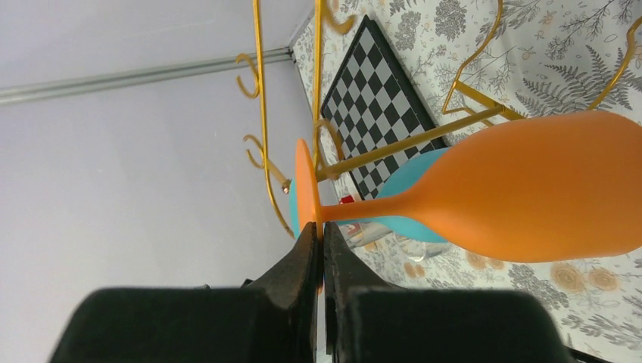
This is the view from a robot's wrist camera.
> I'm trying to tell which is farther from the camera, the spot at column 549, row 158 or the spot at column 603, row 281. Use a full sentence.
When the spot at column 549, row 158 and the spot at column 603, row 281 are compared by camera distance, the farther is the spot at column 603, row 281.
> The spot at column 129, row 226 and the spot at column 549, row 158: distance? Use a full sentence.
Going straight from the spot at column 129, row 226 to the spot at column 549, row 158 covers 94.7 cm.
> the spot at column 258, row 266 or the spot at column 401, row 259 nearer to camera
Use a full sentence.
Weighing the spot at column 258, row 266 against the spot at column 401, row 259 for camera distance, the nearer is the spot at column 401, row 259.
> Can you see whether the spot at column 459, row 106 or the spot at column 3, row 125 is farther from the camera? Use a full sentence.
Checking the spot at column 459, row 106 against the spot at column 3, row 125, the farther from the camera turns out to be the spot at column 3, row 125.
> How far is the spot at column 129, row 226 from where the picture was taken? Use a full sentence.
The range from the camera to the spot at column 129, row 226 is 85.8 cm.
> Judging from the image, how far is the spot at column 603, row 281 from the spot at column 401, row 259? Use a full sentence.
As the crow flies, the spot at column 603, row 281 to the spot at column 401, row 259 is 41.7 cm.
